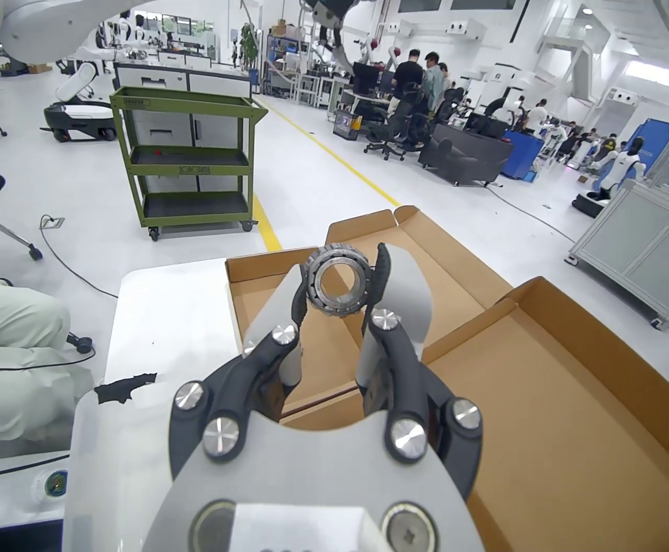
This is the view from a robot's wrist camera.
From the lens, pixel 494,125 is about 281.2 cm away.
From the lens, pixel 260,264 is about 53.9 cm away.
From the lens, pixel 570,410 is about 27.0 cm away.
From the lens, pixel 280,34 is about 457.6 cm away.
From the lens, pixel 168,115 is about 132.9 cm away.
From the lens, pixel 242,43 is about 449.8 cm away.
